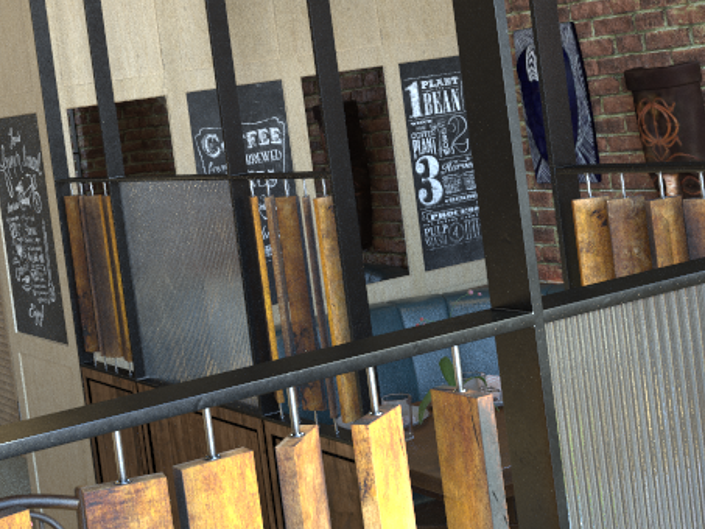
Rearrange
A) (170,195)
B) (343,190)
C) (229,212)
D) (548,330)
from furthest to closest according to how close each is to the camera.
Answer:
(170,195) > (229,212) > (343,190) > (548,330)

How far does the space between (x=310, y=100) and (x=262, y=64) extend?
0.23m

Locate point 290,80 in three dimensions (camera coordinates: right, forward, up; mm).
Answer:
(-215, 4753, 639)

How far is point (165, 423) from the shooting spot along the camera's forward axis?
3.90 metres

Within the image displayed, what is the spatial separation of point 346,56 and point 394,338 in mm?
3889

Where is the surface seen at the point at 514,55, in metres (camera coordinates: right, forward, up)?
(0.58, 5.08, 0.76)

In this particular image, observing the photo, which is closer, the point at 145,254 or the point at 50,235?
the point at 145,254

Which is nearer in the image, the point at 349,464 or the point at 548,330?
the point at 548,330

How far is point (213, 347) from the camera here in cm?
362

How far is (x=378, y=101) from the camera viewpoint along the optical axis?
4977 millimetres

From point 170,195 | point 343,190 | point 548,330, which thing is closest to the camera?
point 548,330

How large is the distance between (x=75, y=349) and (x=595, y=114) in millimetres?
1927

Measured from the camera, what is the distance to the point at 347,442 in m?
3.10

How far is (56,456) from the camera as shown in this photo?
15.4 ft

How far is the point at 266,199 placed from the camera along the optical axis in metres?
3.21

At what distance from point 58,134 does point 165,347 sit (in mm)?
864

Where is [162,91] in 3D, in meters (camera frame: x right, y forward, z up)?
(-0.62, 4.48, 0.57)

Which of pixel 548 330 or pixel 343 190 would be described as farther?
pixel 343 190

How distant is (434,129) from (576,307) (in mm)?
4014

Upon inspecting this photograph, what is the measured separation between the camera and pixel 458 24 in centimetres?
112

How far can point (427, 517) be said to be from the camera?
14.5ft

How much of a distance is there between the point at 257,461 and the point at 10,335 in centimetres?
174

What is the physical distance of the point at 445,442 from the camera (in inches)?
44.6
